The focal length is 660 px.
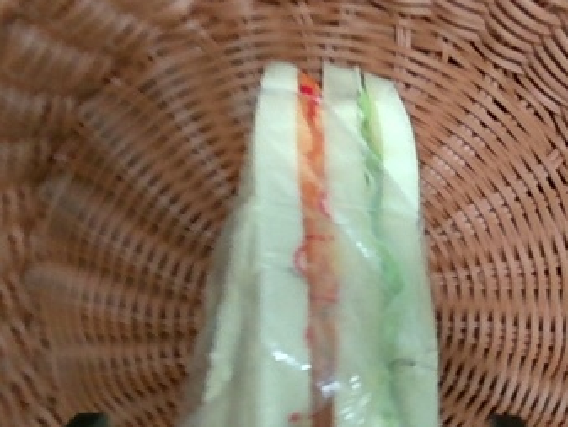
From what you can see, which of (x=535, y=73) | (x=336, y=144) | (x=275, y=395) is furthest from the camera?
(x=535, y=73)

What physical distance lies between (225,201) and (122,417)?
3.61 inches

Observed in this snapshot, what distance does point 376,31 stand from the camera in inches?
8.97

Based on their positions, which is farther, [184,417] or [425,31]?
[425,31]

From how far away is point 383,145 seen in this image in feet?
0.634

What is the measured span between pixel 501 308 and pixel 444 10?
0.110 m

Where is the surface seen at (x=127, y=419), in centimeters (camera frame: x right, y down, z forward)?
(-5.9, 7.8, 25.5)

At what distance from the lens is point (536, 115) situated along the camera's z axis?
228 millimetres

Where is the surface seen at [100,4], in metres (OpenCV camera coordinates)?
(-0.057, -0.066, 0.212)

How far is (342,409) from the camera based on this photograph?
144mm

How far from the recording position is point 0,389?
249mm

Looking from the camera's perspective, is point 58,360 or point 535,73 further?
point 58,360

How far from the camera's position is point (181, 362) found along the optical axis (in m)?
0.250

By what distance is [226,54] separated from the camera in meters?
0.236

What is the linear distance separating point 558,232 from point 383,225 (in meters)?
0.095

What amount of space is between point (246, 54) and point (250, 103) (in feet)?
0.056

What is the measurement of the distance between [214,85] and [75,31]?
4.9 cm

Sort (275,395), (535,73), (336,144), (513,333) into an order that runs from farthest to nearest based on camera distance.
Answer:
(513,333)
(535,73)
(336,144)
(275,395)

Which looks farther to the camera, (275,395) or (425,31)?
(425,31)

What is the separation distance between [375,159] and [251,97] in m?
0.066

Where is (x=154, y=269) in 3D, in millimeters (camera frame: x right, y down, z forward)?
(-47, 21, 248)

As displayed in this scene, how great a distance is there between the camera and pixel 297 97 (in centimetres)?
19.7

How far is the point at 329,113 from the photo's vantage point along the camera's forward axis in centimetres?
19.3
